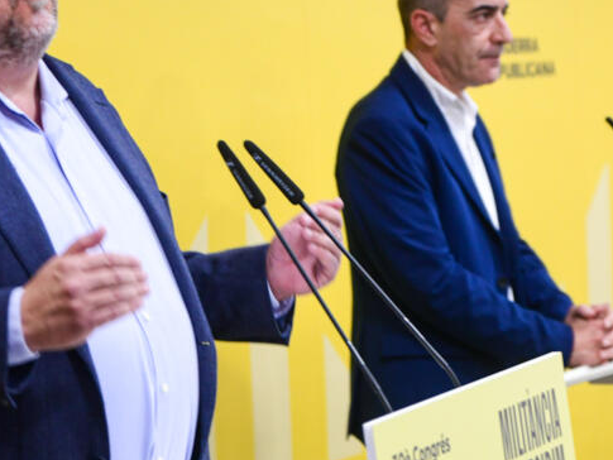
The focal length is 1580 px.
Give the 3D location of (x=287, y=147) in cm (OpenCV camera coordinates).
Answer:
(-5, -20, 388)

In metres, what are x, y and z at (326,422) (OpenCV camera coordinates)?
(0.05, 0.48, 4.02)

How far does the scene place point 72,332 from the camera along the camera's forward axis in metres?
1.89

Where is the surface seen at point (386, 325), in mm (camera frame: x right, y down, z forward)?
(159, 189, 3164)

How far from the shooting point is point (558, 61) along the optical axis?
473 cm

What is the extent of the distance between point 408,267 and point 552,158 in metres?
1.69

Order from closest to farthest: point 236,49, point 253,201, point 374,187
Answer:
1. point 253,201
2. point 374,187
3. point 236,49

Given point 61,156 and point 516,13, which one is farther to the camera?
point 516,13

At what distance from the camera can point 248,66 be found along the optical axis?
148 inches

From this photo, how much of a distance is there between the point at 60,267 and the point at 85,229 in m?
0.39

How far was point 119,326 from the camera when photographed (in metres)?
2.25

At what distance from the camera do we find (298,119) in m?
3.91

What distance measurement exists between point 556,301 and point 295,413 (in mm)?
824

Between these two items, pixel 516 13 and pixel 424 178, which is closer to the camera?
pixel 424 178

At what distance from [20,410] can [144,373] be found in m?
0.19

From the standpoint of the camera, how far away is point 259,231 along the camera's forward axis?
3802 mm

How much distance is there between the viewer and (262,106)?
3.81 meters

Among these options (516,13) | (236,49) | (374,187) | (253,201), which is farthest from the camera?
(516,13)

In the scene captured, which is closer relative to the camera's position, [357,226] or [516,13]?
[357,226]

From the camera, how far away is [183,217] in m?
3.61

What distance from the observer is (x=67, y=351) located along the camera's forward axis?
7.11 ft

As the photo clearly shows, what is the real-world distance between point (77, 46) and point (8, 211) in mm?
1269

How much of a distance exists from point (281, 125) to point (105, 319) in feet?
6.66
